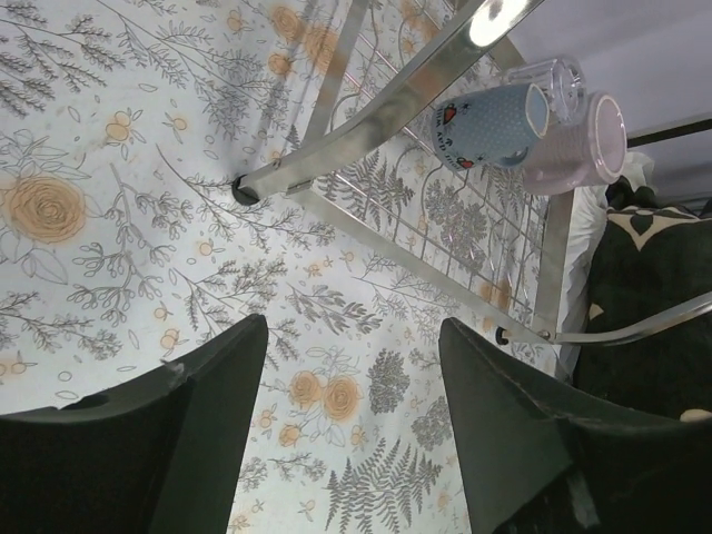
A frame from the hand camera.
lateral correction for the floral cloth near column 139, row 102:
Left: 14.2 centimeters
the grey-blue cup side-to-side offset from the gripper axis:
Right: 11.7 centimeters
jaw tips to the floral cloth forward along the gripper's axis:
18.9 centimeters
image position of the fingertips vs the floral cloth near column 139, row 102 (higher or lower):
Lower
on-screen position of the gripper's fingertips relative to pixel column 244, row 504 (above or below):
Above
